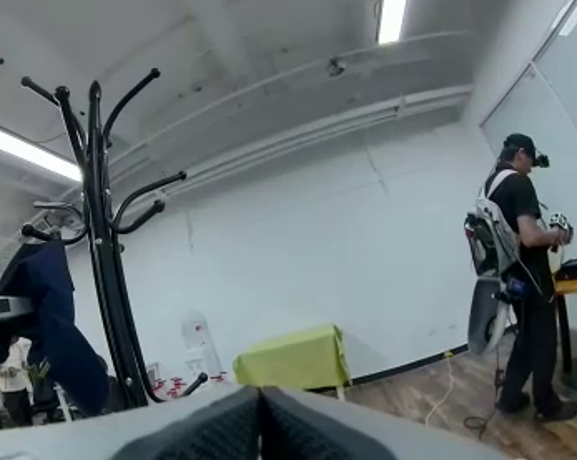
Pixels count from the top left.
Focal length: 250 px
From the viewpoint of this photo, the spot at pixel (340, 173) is 302 cm away.
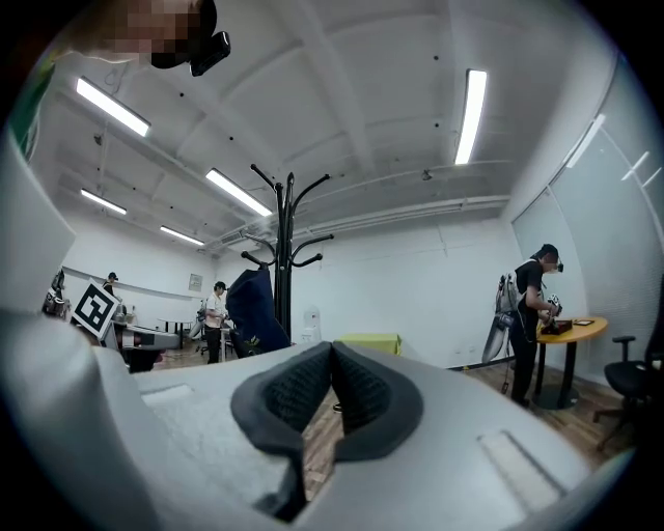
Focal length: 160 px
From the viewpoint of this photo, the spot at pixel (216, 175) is 165 cm away.
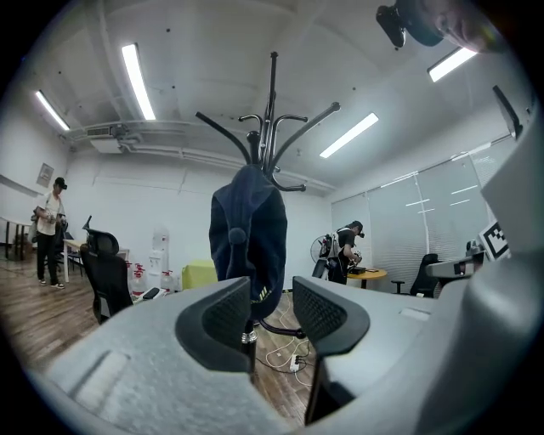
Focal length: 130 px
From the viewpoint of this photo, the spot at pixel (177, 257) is 213 cm away.
